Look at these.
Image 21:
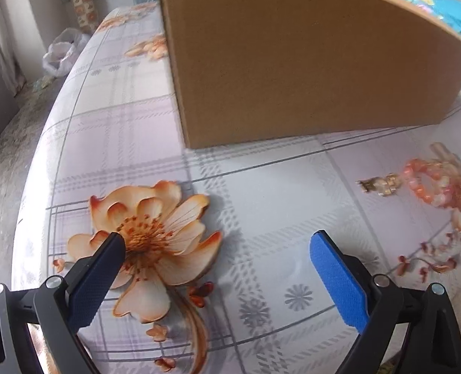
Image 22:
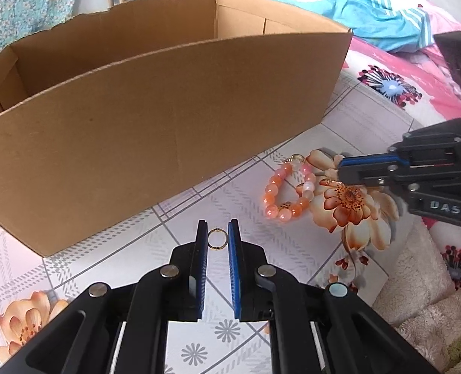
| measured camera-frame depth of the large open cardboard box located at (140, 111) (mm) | 97 |
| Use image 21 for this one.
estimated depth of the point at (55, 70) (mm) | 993 |
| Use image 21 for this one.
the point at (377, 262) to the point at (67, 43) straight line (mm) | 1718 |
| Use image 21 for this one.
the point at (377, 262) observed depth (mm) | 114 |
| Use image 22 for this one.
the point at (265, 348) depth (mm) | 113 |
